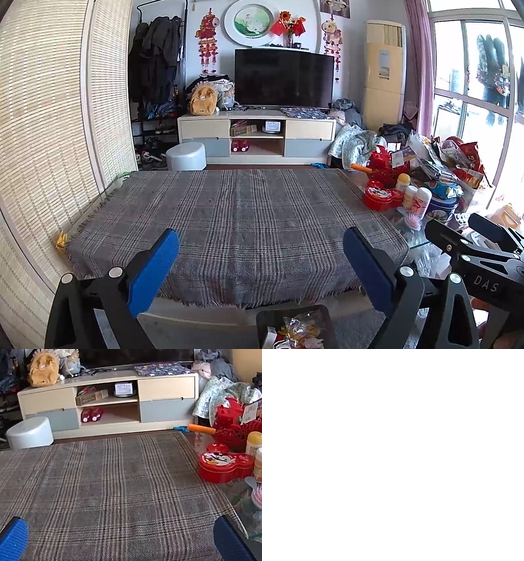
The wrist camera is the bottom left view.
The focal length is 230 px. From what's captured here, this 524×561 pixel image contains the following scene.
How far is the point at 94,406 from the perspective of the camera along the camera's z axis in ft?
6.19

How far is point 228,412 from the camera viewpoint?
2.245ft

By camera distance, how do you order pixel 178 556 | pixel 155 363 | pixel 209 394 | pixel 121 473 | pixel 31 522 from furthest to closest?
pixel 155 363, pixel 209 394, pixel 121 473, pixel 31 522, pixel 178 556

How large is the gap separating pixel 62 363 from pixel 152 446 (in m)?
1.48

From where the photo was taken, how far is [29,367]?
175.0 centimetres

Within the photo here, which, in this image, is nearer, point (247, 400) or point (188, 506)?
point (188, 506)

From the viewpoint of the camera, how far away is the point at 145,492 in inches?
21.32

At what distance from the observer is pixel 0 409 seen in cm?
201.3

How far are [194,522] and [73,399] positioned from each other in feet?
5.04

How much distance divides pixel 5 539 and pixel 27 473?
63.2 cm

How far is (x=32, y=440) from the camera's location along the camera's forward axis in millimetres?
1498

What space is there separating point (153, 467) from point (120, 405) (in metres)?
1.45

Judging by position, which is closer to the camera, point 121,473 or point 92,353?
point 121,473

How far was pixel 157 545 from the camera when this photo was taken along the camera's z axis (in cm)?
40.0

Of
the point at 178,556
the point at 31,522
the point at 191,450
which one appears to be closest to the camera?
the point at 178,556

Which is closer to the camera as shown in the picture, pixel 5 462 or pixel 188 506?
pixel 188 506

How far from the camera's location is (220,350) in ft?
6.68

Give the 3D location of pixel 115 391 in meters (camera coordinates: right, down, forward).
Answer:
(-0.125, -0.528, 1.865)

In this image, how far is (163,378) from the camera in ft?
5.48

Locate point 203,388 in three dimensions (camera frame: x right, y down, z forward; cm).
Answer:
(62.1, -56.4, 182.9)

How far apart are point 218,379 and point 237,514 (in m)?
1.62

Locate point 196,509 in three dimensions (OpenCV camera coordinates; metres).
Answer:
(0.142, 0.117, 0.476)

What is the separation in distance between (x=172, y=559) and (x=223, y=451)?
1.127ft
